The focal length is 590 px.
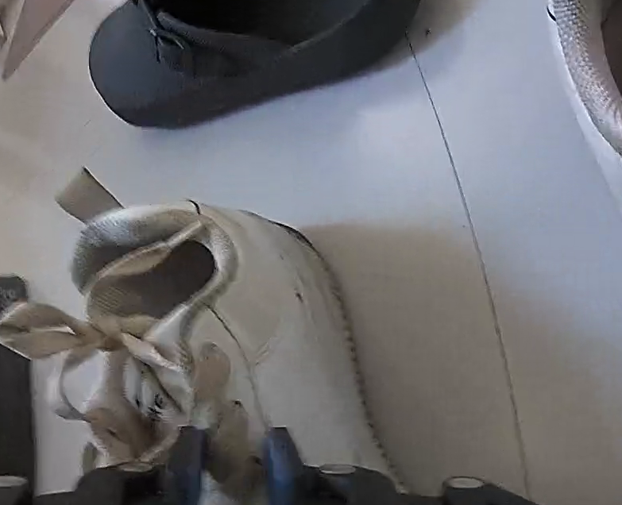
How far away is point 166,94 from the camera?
0.390 metres

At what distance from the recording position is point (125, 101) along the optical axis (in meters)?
0.427

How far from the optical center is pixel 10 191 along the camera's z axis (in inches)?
26.60

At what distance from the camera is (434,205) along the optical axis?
0.918 ft

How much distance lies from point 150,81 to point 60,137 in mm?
278

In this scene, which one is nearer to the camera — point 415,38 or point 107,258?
point 107,258

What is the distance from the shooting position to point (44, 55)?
0.775 metres

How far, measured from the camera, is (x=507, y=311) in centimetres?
23.9

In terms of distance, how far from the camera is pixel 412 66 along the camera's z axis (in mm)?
318

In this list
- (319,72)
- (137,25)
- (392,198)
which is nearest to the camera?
(392,198)

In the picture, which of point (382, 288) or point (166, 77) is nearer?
point (382, 288)

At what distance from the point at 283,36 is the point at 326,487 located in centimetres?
30.2

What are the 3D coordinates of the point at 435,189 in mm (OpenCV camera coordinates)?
(61, -31, 282)

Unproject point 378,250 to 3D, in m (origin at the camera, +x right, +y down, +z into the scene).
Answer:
(0.034, -0.001, 0.292)

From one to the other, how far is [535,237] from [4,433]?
1.404 feet

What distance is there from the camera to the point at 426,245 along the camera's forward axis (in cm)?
27.5

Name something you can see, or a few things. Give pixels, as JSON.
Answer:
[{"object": "white lace-up sneaker", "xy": [244, 304]}]

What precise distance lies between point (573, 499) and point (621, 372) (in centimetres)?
5.1
